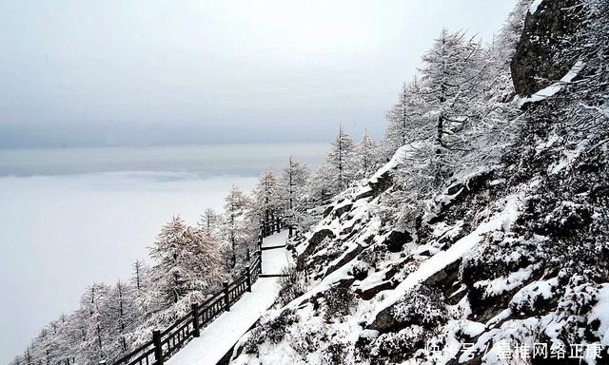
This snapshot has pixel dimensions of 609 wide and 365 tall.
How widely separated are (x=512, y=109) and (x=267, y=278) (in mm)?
16612

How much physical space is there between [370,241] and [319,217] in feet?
67.3

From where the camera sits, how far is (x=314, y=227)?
93.8 ft

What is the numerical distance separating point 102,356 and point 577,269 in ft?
122

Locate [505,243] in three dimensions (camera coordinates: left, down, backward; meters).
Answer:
(-4.35, 1.33, -6.77)

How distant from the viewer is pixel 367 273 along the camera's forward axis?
1123 cm

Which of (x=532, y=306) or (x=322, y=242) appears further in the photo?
(x=322, y=242)

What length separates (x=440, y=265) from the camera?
8.14 metres

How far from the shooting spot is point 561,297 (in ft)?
15.2

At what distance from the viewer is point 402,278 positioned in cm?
957

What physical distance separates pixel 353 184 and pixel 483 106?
1862 cm

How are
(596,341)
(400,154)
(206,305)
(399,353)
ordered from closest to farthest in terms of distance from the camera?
(596,341), (399,353), (206,305), (400,154)

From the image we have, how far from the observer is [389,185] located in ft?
59.5

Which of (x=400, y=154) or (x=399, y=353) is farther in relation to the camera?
(x=400, y=154)

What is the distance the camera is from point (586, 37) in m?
7.36

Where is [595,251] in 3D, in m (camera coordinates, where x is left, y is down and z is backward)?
(-4.76, 1.13, -5.13)

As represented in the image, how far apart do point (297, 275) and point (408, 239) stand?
20.0 ft

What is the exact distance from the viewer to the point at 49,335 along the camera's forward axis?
54.5 meters

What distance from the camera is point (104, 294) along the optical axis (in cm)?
3306

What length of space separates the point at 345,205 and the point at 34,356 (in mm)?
59954

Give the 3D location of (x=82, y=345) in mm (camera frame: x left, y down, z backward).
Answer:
(21099, 15497, -29750)

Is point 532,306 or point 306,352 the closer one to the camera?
point 532,306

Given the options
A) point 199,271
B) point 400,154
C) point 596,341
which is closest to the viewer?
point 596,341
